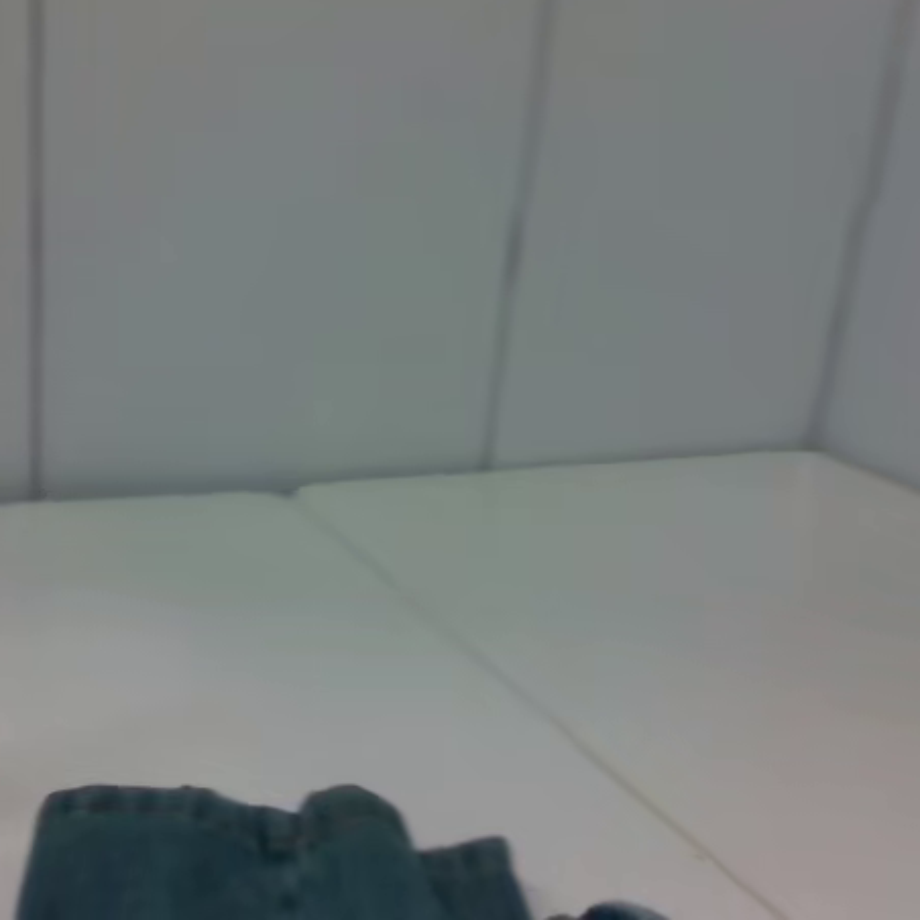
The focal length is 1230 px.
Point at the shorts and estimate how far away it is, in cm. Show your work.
Location: (263, 859)
Endpoints: (31, 852), (507, 852)
Apparent span = 507 - 31 = 476 px
Actual span ≈ 20.2 cm
Distance = focal length × actual span / apparent span = 1230 × 20.2 / 476 = 52.2 cm
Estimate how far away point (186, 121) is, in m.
0.842
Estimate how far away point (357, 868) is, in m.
0.510
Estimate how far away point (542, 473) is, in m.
1.076
